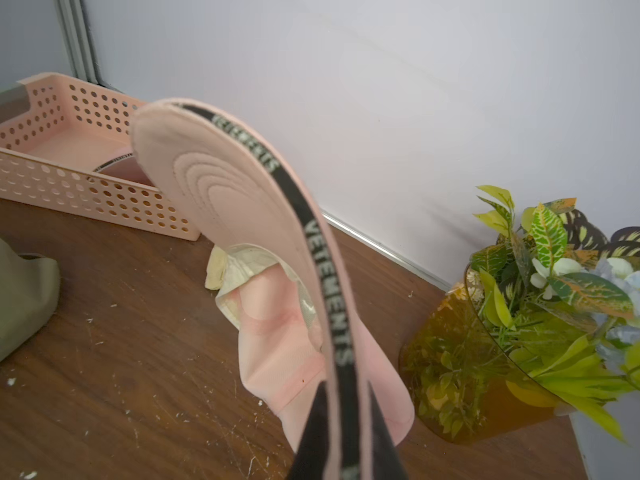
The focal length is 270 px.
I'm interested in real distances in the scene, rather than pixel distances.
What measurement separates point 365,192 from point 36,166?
0.454 metres

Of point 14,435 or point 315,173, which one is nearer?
point 14,435

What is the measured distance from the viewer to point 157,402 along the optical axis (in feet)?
0.911

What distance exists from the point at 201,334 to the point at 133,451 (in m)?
0.115

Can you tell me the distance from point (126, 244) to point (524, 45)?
576 mm

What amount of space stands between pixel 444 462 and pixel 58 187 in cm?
57.1

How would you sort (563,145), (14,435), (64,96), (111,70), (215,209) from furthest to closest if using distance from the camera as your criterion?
(111,70), (64,96), (563,145), (14,435), (215,209)

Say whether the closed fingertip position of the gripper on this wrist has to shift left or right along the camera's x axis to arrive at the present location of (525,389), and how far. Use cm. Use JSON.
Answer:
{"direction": "right", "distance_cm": 18.0}

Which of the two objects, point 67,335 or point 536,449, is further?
point 536,449

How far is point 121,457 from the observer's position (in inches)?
9.57

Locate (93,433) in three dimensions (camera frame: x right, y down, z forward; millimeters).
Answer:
(-202, 161, 249)

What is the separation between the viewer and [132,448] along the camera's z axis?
0.249 meters

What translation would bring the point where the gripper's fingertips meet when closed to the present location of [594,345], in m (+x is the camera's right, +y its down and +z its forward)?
(0.208, 0.025, 0.103)

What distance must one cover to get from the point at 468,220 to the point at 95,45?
84.0 centimetres

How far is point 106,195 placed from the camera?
1.160ft

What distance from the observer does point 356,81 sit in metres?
0.425

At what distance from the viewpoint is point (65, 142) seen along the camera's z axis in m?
0.473

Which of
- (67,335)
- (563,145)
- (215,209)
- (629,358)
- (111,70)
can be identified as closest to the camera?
(215,209)

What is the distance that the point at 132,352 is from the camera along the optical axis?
0.990 feet

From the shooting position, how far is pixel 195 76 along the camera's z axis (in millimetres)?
542

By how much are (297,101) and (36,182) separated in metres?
0.375

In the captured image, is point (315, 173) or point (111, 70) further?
point (111, 70)

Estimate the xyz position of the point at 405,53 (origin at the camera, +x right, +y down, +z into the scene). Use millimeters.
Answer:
(123, -248, 380)

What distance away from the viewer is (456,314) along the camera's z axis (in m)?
0.302

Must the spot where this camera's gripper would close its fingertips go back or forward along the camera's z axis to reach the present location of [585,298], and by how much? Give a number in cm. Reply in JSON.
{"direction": "forward", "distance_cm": 8.4}

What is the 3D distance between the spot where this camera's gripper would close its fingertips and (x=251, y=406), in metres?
0.252

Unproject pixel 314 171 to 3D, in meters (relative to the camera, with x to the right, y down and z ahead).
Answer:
(-0.009, -0.126, 0.530)
